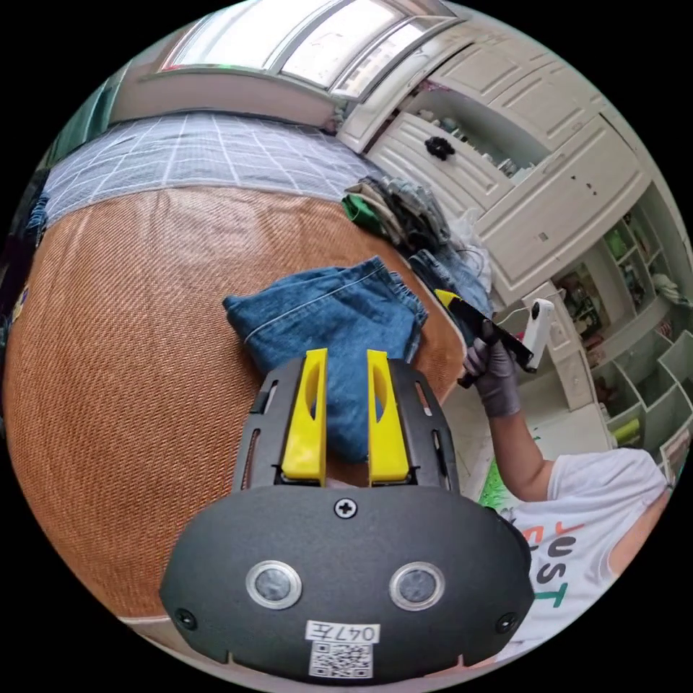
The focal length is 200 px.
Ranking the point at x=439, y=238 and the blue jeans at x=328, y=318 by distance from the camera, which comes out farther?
point at x=439, y=238
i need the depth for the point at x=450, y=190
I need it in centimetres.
200.1
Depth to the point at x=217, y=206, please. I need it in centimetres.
64.6
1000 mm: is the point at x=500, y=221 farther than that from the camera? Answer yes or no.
yes
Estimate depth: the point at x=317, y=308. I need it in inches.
23.5
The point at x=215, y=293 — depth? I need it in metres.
0.541
